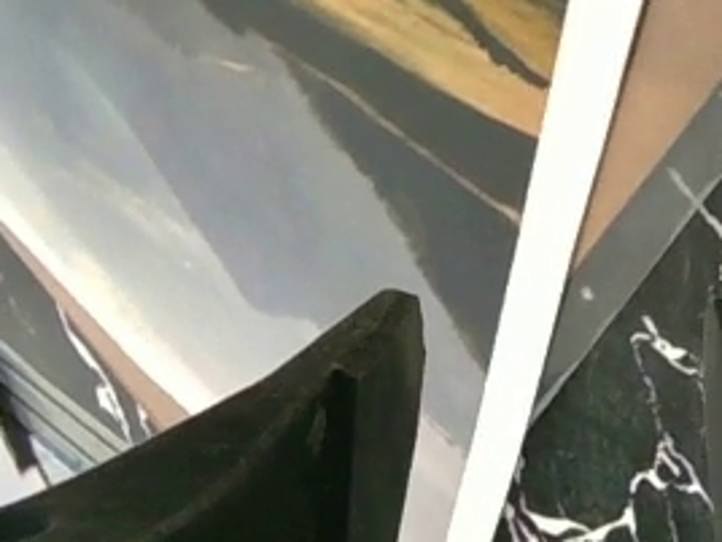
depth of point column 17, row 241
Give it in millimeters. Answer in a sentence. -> In camera coordinates, point column 17, row 241 has a depth of 483 mm.
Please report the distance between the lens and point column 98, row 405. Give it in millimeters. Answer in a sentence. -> Point column 98, row 405 has a depth from the camera of 548 mm.
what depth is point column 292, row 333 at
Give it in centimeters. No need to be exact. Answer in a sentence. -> In camera coordinates, point column 292, row 333 has a depth of 33 cm.
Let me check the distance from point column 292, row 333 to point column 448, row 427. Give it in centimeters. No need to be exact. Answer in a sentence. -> Point column 448, row 427 lies at a distance from point column 292, row 333 of about 6 cm.
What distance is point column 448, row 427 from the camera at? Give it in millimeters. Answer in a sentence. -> The range from the camera to point column 448, row 427 is 284 mm.
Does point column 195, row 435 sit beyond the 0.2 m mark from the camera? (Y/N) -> N
